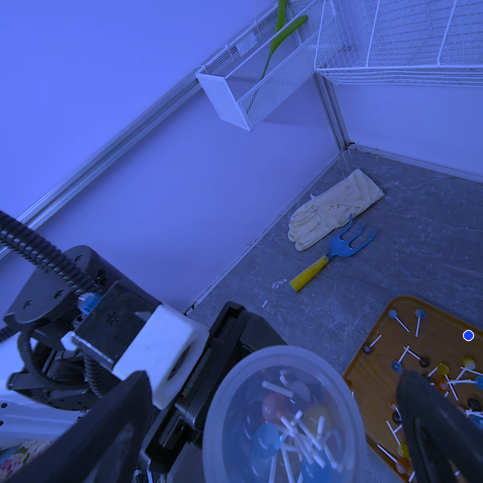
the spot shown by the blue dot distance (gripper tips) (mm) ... 440
